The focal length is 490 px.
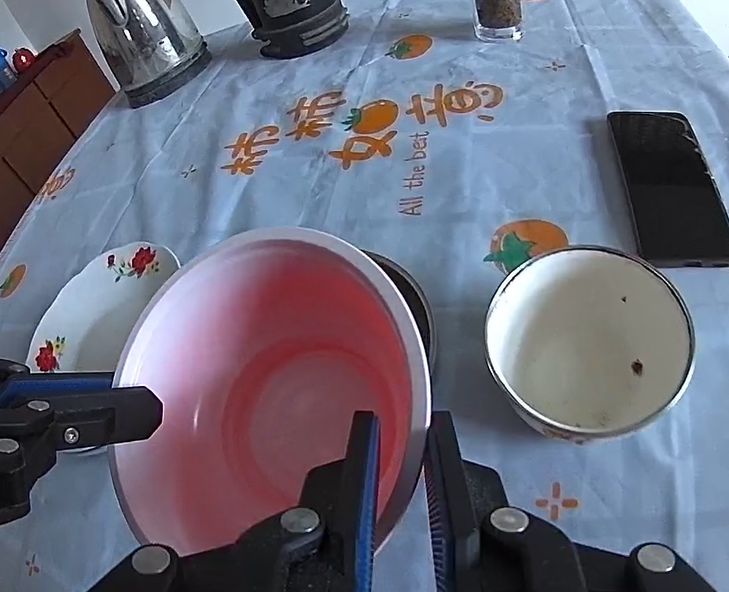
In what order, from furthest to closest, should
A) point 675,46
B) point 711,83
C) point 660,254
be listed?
1. point 675,46
2. point 711,83
3. point 660,254

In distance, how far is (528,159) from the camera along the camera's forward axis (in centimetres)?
35.7

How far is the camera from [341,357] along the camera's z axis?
17.9 centimetres

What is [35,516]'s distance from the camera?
0.298m

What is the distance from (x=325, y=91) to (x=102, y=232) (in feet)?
0.976

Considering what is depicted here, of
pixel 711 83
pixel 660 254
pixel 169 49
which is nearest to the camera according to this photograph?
pixel 660 254

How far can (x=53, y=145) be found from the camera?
1978 mm

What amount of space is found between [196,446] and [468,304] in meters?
0.188

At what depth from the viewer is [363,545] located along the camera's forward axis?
0.077 meters

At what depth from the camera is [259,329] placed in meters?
0.183

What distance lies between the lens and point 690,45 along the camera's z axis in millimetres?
395

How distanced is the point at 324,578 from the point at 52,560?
0.345 m

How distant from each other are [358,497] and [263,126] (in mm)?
484

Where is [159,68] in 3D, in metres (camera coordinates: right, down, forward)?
(-0.326, -0.354, 0.649)

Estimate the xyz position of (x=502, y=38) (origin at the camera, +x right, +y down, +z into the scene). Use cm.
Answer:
(15.3, -29.7, 48.1)

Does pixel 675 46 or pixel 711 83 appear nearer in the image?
pixel 711 83

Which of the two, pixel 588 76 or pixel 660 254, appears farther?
pixel 588 76

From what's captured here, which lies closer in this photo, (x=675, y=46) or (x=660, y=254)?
(x=660, y=254)

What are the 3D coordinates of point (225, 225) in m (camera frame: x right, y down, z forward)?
(-0.125, -0.063, 0.417)

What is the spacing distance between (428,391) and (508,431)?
0.150 meters

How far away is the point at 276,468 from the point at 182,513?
0.132 feet

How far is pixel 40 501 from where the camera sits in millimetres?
304

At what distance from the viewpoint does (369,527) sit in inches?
3.20
